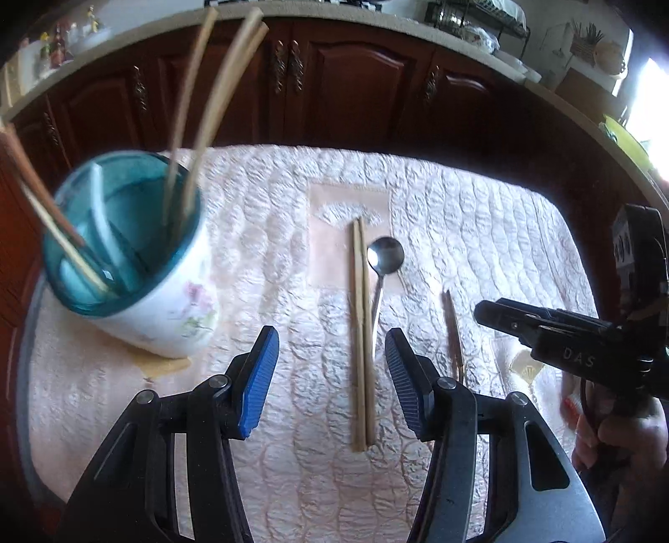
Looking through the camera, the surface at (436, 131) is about 28.8in away.
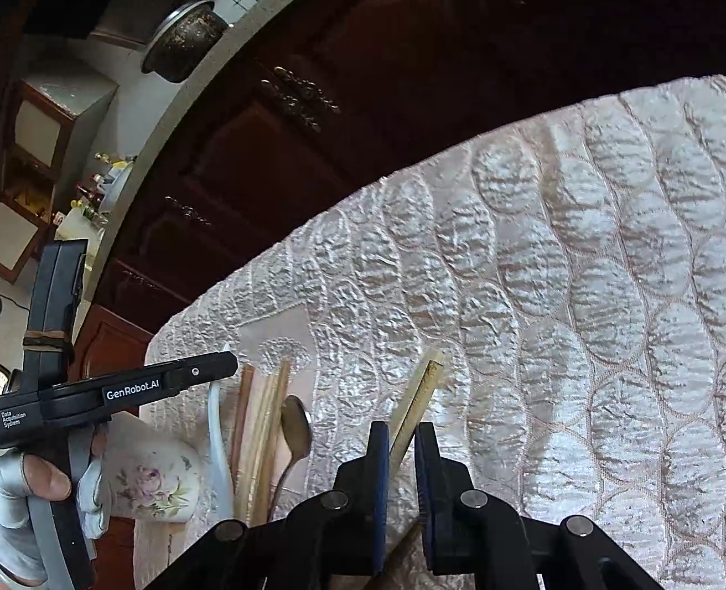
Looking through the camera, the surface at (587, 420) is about 4.2in away.
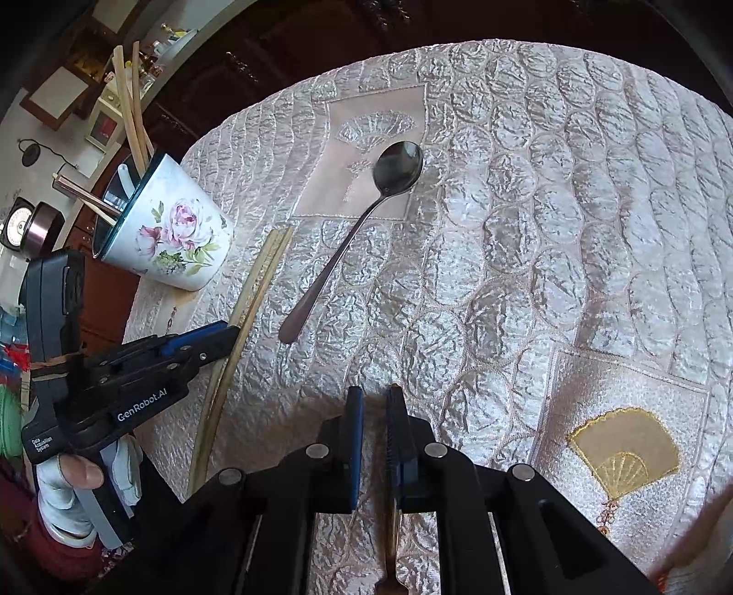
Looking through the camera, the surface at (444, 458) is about 2.9in away.
